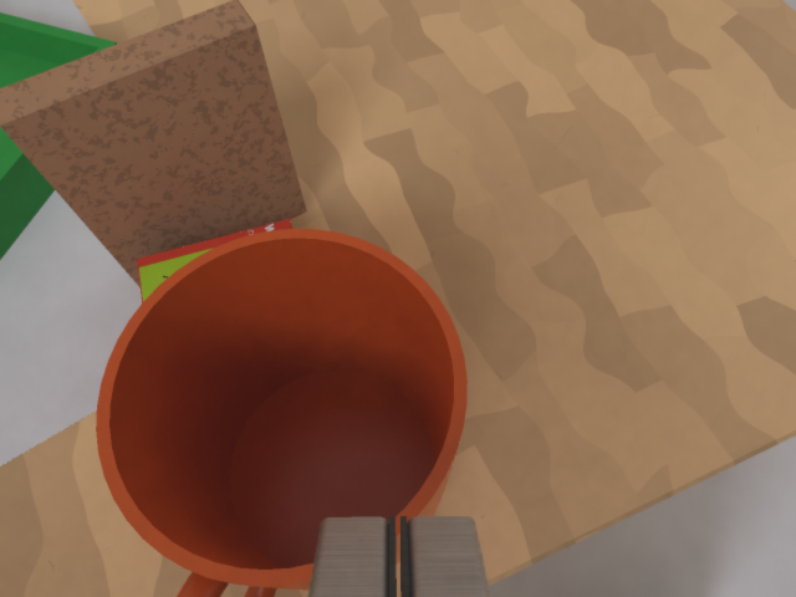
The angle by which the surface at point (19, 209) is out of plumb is 0°.
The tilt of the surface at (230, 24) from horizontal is 1°.
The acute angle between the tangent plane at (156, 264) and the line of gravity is 90°.
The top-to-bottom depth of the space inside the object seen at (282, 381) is 0.109 meters.
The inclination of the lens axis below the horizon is 63°.
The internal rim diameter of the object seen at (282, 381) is 0.092 meters.
